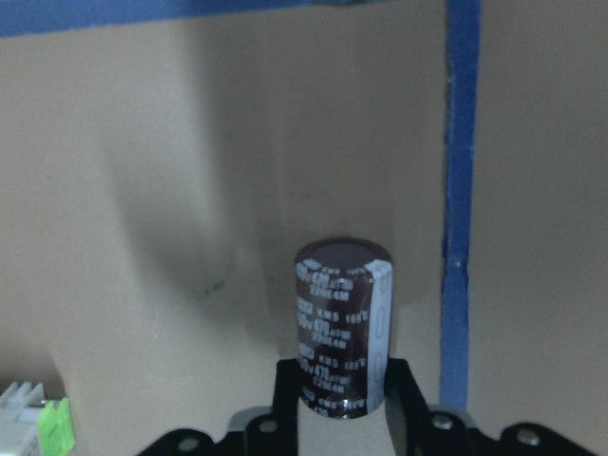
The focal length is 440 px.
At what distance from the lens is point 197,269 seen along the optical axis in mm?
154

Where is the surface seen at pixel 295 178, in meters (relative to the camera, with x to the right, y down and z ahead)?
(-0.004, -0.016, 0.142)

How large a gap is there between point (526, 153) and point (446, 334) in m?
0.070

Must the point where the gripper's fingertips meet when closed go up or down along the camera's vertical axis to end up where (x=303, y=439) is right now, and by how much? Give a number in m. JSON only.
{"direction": "down", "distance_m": 0.029}

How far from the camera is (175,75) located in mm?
131

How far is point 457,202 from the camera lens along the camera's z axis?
0.477 ft

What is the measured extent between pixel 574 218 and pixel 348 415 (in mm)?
100

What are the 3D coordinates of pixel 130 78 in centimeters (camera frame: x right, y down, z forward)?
(-5.3, -4.5, 13.1)

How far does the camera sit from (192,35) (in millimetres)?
127

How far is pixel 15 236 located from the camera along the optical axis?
0.490ft

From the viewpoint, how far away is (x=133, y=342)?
16.5 centimetres

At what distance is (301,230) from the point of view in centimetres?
14.9

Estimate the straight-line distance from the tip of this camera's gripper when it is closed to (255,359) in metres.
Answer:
0.034

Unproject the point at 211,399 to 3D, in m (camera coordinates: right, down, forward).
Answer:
(-0.038, 0.068, 0.174)

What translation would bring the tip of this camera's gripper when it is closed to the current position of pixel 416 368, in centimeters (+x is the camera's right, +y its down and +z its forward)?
(3.0, -0.4, 0.9)

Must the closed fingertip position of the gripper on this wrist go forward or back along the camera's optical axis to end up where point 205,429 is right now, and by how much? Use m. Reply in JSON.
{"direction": "forward", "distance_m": 0.019}

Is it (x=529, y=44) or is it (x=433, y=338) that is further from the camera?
(x=433, y=338)

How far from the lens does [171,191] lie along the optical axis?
0.472ft

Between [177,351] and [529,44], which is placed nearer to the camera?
[529,44]

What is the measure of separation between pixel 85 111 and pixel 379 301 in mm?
108

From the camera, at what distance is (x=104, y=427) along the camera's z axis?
0.179m

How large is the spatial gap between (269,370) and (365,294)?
0.062 m

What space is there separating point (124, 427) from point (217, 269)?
0.084 meters

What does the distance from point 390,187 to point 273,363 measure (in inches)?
3.17

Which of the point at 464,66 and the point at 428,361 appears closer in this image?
the point at 464,66
